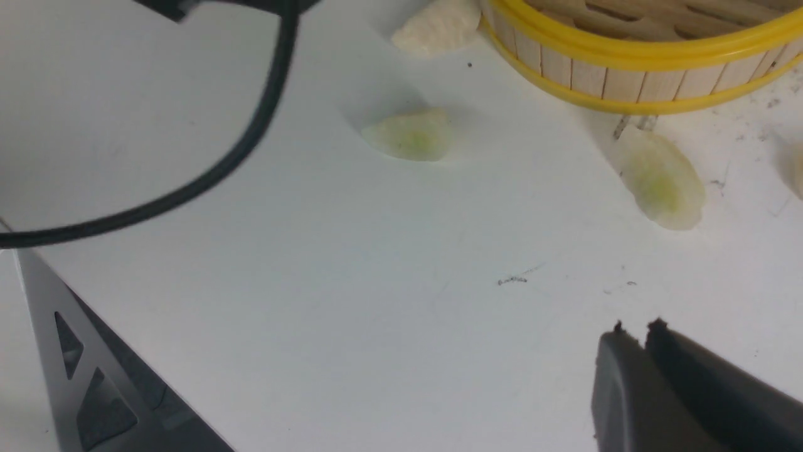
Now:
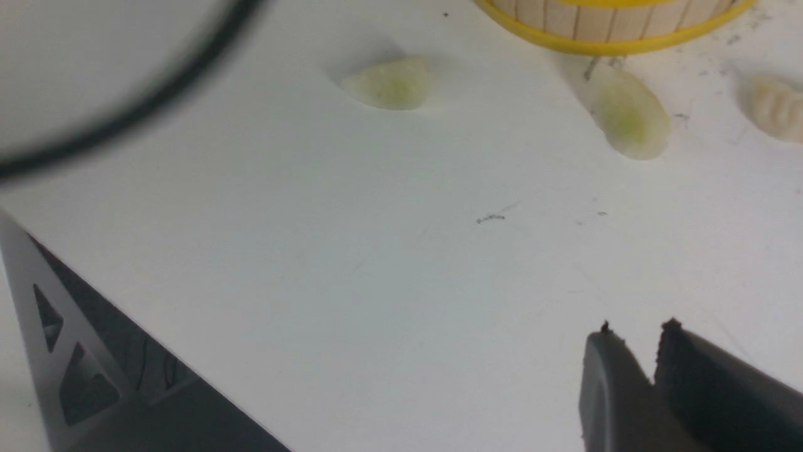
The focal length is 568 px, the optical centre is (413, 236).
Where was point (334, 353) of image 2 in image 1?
[344, 411]
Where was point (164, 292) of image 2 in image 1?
[178, 337]
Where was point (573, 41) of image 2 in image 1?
[602, 100]
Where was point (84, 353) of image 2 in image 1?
[103, 378]
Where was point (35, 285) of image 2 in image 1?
[56, 312]
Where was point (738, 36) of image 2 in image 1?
[778, 100]
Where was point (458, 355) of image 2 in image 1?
[471, 423]
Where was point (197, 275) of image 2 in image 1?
[211, 321]
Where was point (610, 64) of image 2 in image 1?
[640, 126]
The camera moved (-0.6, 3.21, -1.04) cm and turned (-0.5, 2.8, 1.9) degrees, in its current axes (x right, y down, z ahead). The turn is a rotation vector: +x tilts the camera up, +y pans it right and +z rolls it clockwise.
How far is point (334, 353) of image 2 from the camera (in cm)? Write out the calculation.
Match in image 1: (344, 411)
Lens distortion: small
With the camera's turn undone = (344, 411) rotated by (0.5, -2.8, -1.9) degrees = (322, 409)
Disparity in y = 409 - 353 = 56 px
Pixels from centre = 409 - 236 = 173 px
Depth = (focal length * move down - pixels from centre * move ahead) / disparity = (568 * 3.21 - 173 * (-1.04)) / 56 = (1823.28 - (-179.92)) / 56 = 2003.2 / 56 = 35.8 cm
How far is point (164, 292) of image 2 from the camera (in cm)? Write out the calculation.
Match in image 1: (178, 337)
Lens distortion: small
With the camera's turn undone = (178, 337) rotated by (0.5, -2.8, -1.9) degrees = (149, 342)
Disparity in y = 342 - 292 = 50 px
Pixels from centre = 342 - 236 = 106 px
Depth = (focal length * move down - pixels from centre * move ahead) / disparity = (568 * 3.21 - 106 * (-1.04)) / 50 = (1823.28 - (-110.24)) / 50 = 1933.52 / 50 = 38.7 cm
